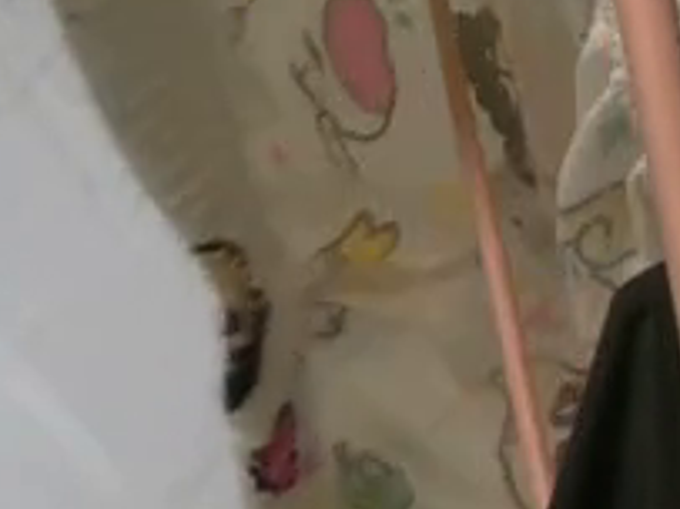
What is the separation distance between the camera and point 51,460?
5.091 ft

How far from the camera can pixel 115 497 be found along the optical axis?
1470mm

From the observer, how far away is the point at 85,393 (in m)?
1.620

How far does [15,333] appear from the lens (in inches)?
69.15

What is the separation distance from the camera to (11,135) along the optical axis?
83.91 inches

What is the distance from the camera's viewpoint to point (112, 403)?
158.6cm
